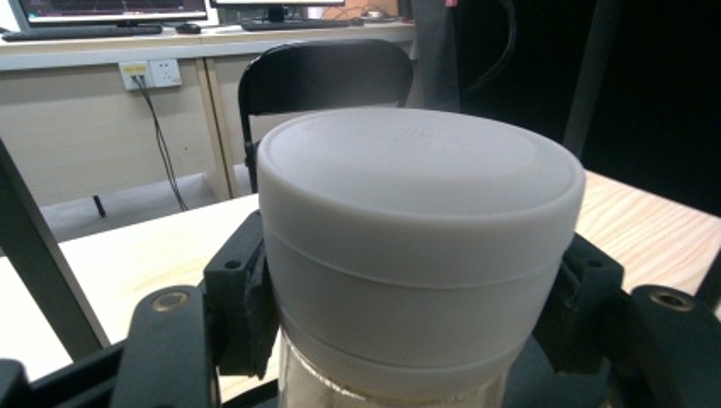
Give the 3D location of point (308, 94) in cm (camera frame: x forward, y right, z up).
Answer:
(100.0, -14.2, 30.1)

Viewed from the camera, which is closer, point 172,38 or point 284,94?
point 284,94

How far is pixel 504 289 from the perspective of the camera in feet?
0.19

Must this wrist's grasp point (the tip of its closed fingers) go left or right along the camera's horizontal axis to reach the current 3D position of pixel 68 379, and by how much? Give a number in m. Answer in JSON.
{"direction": "left", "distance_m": 0.058}

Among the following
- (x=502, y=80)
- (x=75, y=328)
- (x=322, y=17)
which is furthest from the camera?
(x=322, y=17)

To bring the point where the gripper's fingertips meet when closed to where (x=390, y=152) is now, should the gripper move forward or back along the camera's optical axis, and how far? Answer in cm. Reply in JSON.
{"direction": "back", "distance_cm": 4.2}

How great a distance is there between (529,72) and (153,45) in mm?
1391

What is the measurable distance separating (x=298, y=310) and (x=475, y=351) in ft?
0.11

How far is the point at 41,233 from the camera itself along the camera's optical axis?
12.1 cm

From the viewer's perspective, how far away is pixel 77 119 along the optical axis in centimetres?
124.0

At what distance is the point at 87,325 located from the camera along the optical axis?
136mm

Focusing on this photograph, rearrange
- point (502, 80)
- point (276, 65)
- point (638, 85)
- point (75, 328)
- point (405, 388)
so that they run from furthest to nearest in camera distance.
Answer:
1. point (502, 80)
2. point (638, 85)
3. point (276, 65)
4. point (75, 328)
5. point (405, 388)

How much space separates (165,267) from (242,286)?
0.37 meters

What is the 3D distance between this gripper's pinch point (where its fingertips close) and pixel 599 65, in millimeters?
190

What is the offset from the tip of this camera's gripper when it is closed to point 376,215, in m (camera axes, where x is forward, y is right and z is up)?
(-0.062, -0.007, 0.006)

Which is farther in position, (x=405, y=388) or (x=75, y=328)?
(x=75, y=328)

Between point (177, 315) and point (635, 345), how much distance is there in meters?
0.08

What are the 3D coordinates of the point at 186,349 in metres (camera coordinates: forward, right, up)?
(0.055, -0.026, -0.022)

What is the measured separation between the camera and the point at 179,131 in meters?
1.43

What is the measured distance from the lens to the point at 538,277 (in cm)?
6.3

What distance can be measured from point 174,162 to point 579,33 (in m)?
1.57

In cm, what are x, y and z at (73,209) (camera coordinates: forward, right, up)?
(157.9, -123.6, -1.9)

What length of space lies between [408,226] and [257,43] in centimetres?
158.2

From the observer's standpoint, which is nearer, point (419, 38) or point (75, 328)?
point (75, 328)

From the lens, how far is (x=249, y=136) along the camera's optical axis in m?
1.09

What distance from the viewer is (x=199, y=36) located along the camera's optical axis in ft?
4.43

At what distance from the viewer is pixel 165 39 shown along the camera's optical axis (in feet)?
4.25
